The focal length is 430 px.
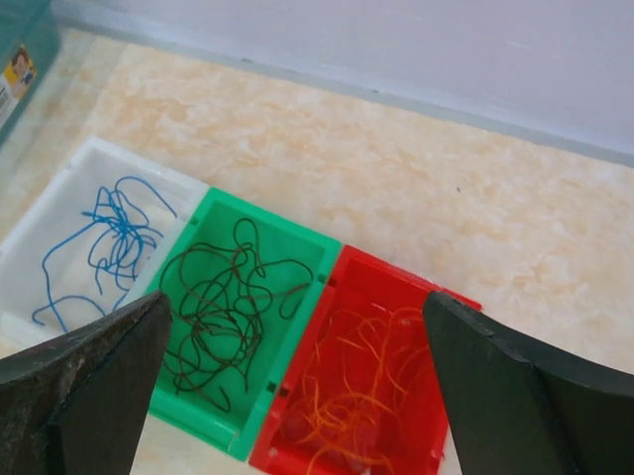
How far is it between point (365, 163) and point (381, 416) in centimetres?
25.9

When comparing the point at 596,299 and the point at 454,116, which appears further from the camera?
the point at 454,116

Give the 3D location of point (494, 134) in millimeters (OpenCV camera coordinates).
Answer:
(208, -121, 503)

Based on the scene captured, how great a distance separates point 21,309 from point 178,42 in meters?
0.35

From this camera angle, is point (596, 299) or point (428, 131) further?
point (428, 131)

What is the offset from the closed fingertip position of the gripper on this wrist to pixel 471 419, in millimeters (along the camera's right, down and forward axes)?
(46, 25, -39)

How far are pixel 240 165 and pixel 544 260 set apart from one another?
1.091 feet

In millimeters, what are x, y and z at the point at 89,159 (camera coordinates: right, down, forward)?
(-197, -67, 367)

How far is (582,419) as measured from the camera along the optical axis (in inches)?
2.61

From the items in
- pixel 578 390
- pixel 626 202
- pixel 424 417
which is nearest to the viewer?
pixel 578 390

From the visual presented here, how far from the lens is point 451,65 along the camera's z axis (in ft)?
1.55

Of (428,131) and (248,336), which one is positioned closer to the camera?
(248,336)

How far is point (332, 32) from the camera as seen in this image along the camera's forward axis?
1.547ft

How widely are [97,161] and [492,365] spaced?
1.230ft

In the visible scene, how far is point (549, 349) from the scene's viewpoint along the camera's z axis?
93 millimetres

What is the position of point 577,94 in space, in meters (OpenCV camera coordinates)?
(0.282, -0.155, 0.465)

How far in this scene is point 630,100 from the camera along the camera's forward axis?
456 millimetres

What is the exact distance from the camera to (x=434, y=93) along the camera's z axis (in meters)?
0.51

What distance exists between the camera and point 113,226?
1.358 ft

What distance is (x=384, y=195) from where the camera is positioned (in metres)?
0.46

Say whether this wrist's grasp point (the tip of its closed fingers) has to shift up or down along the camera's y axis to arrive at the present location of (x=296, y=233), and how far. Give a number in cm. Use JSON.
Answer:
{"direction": "up", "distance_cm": 2.5}

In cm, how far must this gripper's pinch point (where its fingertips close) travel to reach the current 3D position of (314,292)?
18.2

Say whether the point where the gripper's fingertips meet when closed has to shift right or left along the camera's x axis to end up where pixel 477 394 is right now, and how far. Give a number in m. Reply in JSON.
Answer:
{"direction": "right", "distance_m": 0.046}

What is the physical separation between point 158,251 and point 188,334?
8.5 cm

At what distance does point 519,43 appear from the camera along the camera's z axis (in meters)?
0.43

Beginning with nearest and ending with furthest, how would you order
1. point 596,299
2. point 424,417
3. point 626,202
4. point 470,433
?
1. point 470,433
2. point 424,417
3. point 596,299
4. point 626,202

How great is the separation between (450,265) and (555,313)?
111 mm
